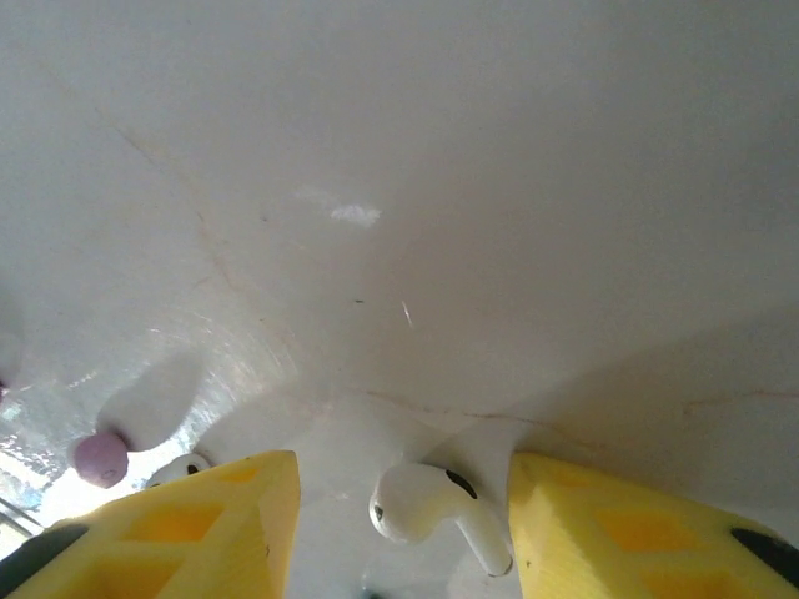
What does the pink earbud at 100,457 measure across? Somewhere near 1.8 centimeters.
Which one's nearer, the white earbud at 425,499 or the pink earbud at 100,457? The white earbud, by the look of it.
